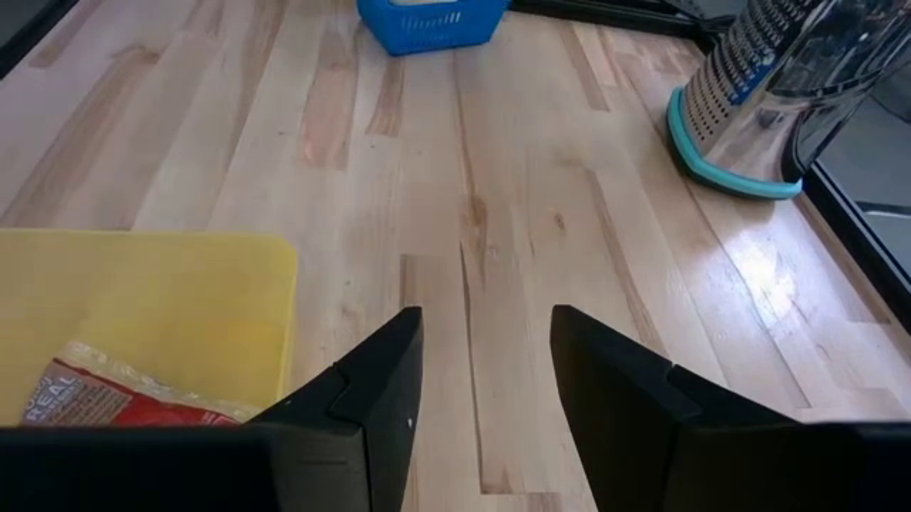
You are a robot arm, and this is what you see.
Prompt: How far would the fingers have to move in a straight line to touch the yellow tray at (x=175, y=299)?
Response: Around 8.8 in.

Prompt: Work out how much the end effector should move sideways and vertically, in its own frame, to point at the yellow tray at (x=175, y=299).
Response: Left by 6.6 in / down by 2.4 in.

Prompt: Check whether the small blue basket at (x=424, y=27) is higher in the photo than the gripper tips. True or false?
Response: True.

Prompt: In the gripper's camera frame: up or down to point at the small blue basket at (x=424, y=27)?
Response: Up.

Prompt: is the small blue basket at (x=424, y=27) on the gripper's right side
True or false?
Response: False.

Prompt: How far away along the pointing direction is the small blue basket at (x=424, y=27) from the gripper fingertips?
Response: Around 16.7 in.

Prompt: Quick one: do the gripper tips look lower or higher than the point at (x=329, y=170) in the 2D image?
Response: Lower.

